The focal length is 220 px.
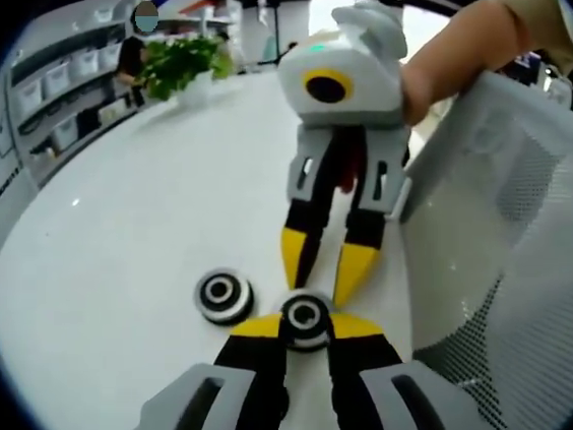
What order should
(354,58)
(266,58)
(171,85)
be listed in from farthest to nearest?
(266,58)
(171,85)
(354,58)

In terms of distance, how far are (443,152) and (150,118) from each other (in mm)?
980

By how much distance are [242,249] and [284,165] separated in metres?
0.151

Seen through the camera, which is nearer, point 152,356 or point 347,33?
point 347,33

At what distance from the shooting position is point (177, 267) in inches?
7.04

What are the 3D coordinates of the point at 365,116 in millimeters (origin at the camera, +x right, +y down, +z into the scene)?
(48, -62, 119)

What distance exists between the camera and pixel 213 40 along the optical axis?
53.9 centimetres

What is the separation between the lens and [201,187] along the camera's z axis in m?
0.272

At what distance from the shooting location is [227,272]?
15.2 centimetres

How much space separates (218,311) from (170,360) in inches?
2.39

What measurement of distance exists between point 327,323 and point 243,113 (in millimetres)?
557

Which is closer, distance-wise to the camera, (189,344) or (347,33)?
(347,33)

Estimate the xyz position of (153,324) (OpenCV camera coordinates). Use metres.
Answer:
(-0.110, 0.089, 0.136)

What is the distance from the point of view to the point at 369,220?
12.5 cm

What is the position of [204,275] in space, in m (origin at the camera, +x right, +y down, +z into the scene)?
(-0.062, 0.045, 0.150)

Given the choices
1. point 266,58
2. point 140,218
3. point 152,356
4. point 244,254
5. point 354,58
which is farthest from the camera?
point 266,58

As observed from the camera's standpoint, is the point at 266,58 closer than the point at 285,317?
No

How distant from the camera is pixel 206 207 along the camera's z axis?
24.0 cm

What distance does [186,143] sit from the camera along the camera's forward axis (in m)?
0.403

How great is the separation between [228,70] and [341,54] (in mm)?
761

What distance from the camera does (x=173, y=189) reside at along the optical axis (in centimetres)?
27.6

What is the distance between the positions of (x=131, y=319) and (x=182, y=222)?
0.122 meters

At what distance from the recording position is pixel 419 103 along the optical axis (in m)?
0.141
